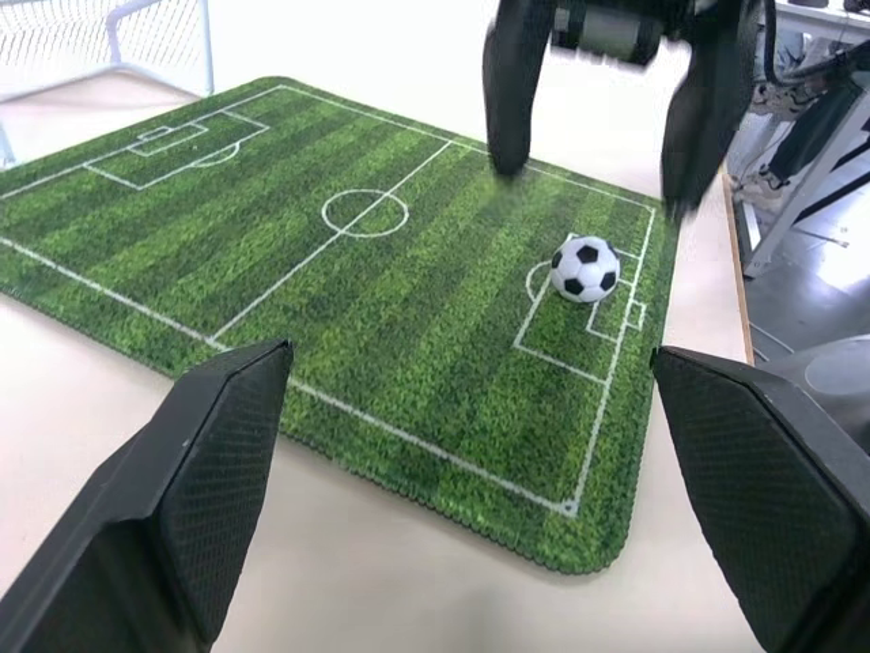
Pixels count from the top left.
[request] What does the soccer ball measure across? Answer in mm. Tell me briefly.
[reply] About 22mm.
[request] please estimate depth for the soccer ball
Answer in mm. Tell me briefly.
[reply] The depth is 173mm.
